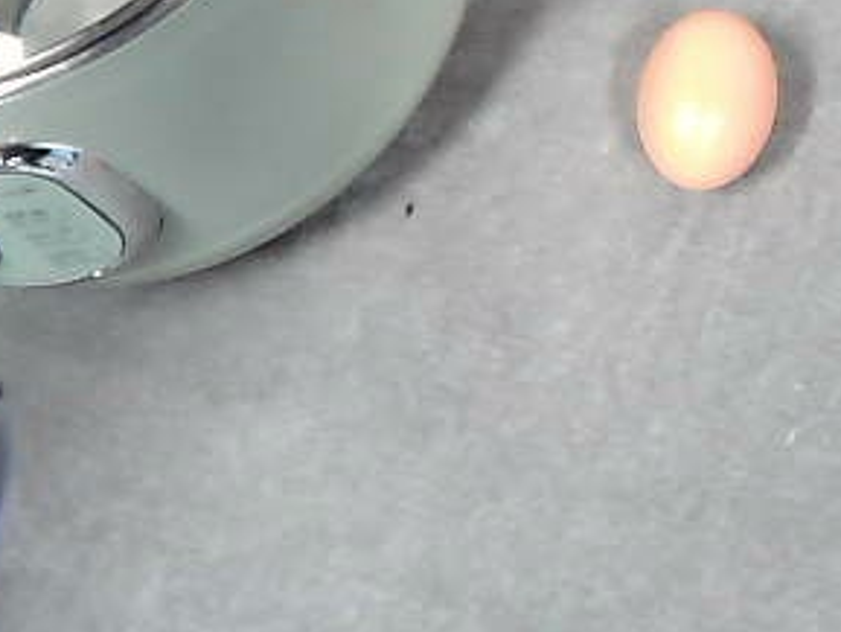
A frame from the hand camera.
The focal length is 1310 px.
The egg measures 42 millimeters across.
In camera coordinates, the egg has a depth of 395 millimeters.
